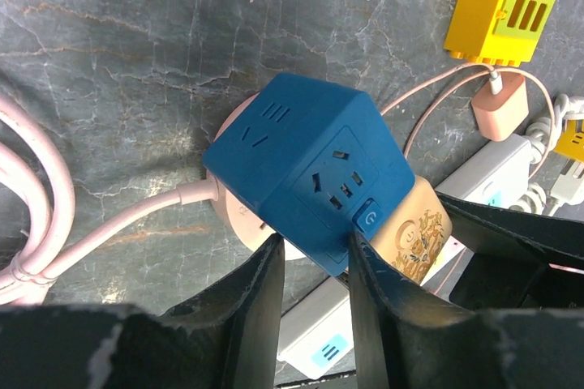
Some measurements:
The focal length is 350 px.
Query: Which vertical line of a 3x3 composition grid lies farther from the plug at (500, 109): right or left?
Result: left
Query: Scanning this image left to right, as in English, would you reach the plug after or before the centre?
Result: after
